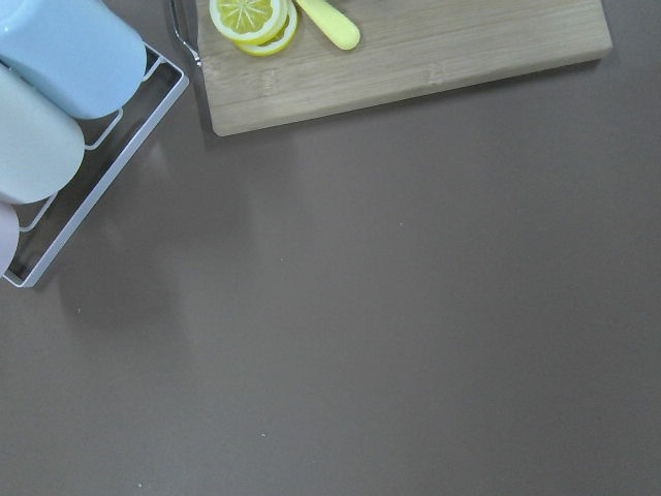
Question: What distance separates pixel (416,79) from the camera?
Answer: 386 millimeters.

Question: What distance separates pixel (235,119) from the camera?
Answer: 392 millimeters.

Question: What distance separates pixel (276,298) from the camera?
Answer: 396 millimeters.

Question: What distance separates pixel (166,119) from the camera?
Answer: 412 millimeters.

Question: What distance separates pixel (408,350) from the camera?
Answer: 388 millimeters.

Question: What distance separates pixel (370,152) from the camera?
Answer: 401 millimeters.

